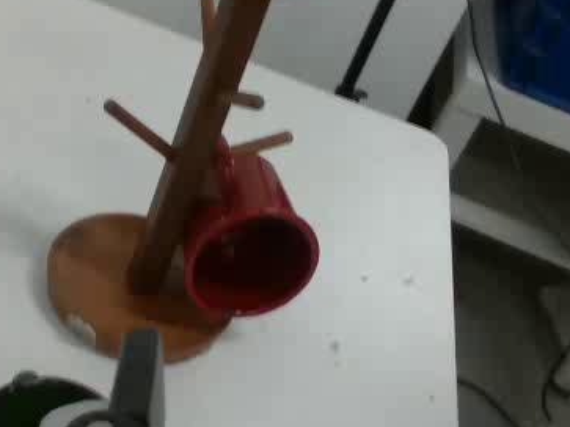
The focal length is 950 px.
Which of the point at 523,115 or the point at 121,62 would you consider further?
the point at 523,115

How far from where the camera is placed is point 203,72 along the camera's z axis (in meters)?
0.588

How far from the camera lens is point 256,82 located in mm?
1090

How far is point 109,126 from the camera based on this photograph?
907 mm

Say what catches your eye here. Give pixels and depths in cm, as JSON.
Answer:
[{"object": "tree", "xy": [215, 107], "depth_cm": 59.6}, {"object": "red mug", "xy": [248, 250], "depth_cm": 70.6}]

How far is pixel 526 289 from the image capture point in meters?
2.267

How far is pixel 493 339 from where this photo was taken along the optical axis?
2.061 m

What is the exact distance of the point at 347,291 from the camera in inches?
33.70

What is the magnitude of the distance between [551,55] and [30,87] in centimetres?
93.6

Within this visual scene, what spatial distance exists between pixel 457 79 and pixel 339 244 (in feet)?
2.611

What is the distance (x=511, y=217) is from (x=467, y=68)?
1.872 ft

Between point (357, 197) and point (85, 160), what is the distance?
29.2cm

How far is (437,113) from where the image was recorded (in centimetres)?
170.5

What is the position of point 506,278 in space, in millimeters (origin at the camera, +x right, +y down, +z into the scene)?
(514, 153, 2270)

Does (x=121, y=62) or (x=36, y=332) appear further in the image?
(x=121, y=62)

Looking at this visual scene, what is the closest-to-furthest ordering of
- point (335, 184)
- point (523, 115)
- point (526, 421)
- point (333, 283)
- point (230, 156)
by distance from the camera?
point (230, 156) → point (333, 283) → point (335, 184) → point (523, 115) → point (526, 421)

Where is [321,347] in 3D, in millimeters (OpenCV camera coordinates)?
(30, 110, 780)

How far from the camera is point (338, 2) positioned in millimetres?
1430
